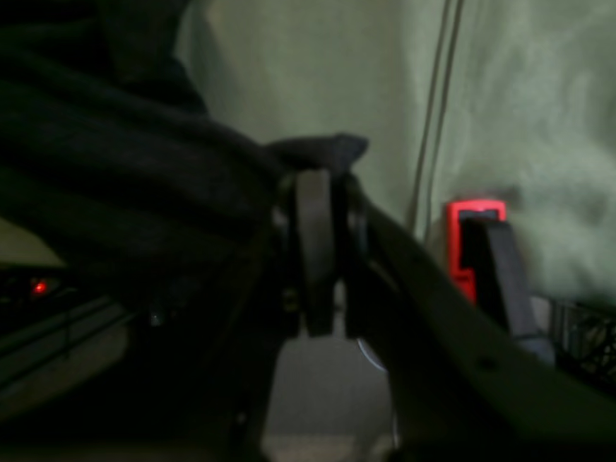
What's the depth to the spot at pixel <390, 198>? About 19.1 cm.
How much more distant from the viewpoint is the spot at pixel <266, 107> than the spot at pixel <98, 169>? About 2.5 cm.
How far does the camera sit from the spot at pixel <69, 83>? About 16.5 cm.
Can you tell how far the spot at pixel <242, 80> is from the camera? About 18.7 cm.
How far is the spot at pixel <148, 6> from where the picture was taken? About 16.9 cm.
